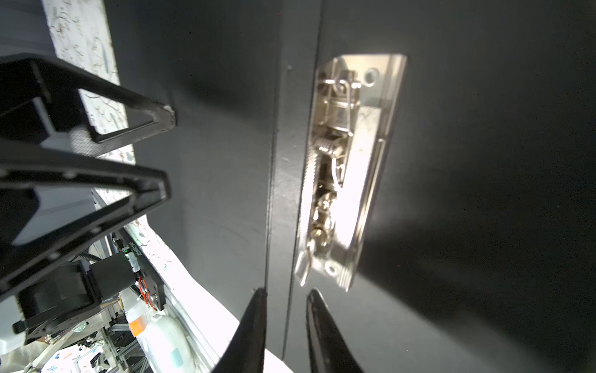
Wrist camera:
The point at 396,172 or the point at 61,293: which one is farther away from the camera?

The point at 61,293

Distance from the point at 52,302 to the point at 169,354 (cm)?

About 17.2cm

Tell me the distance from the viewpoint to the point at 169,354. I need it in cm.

About 29.6cm

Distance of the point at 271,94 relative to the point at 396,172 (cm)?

About 6.8cm

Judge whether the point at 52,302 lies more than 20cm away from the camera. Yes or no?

Yes

